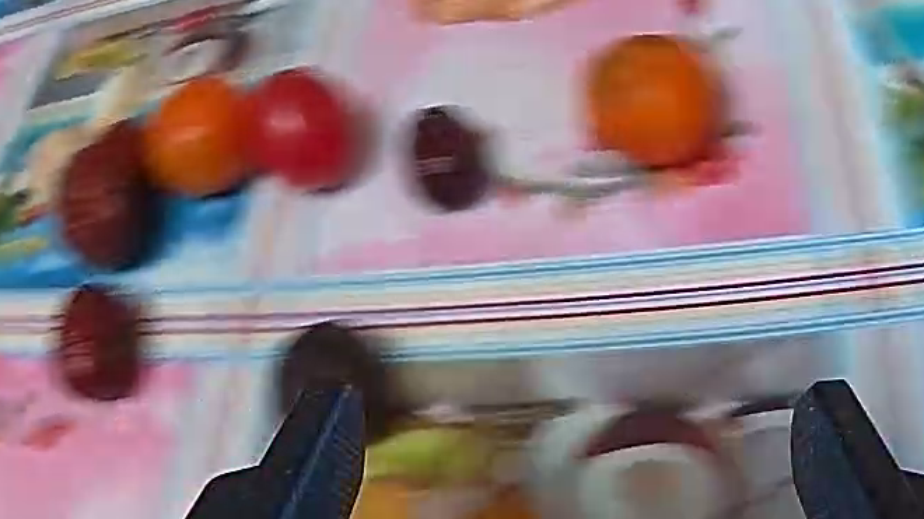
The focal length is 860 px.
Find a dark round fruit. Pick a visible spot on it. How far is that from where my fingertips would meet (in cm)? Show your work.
Where the fingertips would meet: at (580, 405), depth ≈ 12.9 cm
Dark round fruit: at (450, 153), depth ≈ 19.9 cm
Forward = object depth − fingertip depth = 19.9 − 12.9 = 7.0 cm
Right of the fingertips ≈ -3.0 cm
Down from the fingertips ≈ -4.0 cm
Straight-line distance = √(forward² + right² + down²) = √(7.0² + (-3.0)² + (-4.0)²) = 8.6 cm
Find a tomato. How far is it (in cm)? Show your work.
Position in the image: (303, 128)
Opposite edges: (297, 69), (308, 190)
Size in the image = √((308 − 297)² + (190 − 69)²) = 121 px
True size ≈ 3.1 cm
Distance from the camera = focal length × true size / size in the image = 860 × 3.1 / 121 = 22.0 cm
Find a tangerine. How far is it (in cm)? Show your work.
Position in the image: (653, 90)
Opposite edges: (587, 102), (723, 102)
Size in the image = 723 − 587 = 136 px
True size ≈ 3.0 cm
Distance from the camera = focal length × true size / size in the image = 860 × 3.0 / 136 = 19.0 cm
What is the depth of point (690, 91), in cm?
18.8
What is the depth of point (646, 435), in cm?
16.1
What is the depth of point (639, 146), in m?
0.19
